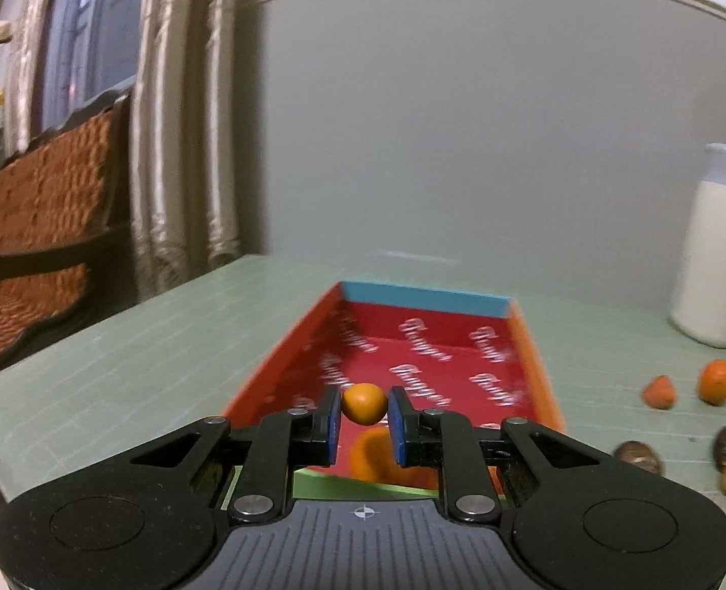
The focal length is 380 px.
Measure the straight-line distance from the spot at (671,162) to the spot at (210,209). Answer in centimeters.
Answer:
Roughly 79.7 centimetres in a straight line.
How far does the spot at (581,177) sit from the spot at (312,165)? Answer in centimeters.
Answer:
Close to 45.3 centimetres.
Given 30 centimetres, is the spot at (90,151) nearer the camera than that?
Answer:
nope
